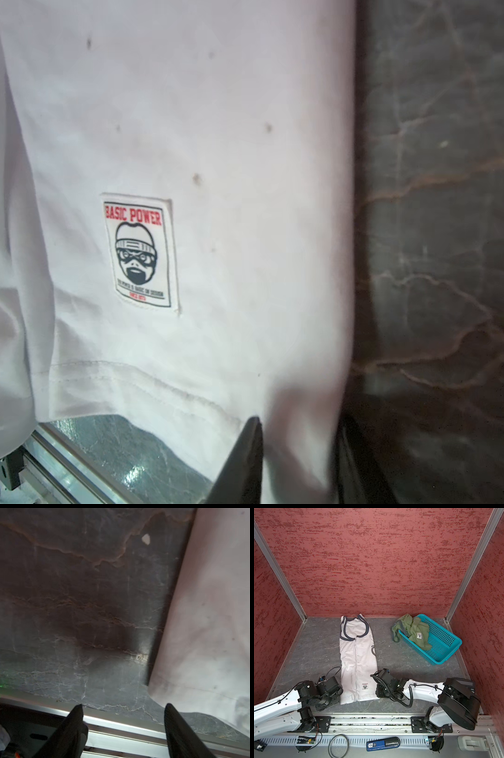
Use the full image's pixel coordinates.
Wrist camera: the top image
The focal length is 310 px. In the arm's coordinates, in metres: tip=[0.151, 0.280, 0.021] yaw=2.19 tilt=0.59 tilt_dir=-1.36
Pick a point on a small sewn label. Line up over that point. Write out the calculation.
Small sewn label: at (140, 250)
Going straight down, the gripper lands at: (292, 434)
Gap right in the image ≈ -0.064 m
Gap up in the image ≈ 0.047 m
Image right, in the arm's axes = (cos(yaw), sin(yaw)) = (cos(2.19), sin(2.19)) = (-0.580, 0.814)
Image up, in the arm's axes = (-sin(yaw), cos(yaw)) = (-0.814, -0.580)
Move = gap right × image right + gap up × image up = -0.064 × (-0.580, 0.814) + 0.047 × (-0.814, -0.580) = (-0.001, -0.079) m
Goal = tip + move = (0.151, 0.280) + (-0.001, -0.079) = (0.150, 0.201) m
Distance to move = √((-0.001)² + (-0.079)²) = 0.079 m
Lined up already (within 0.02 m)? 0.079 ≥ 0.02, so no
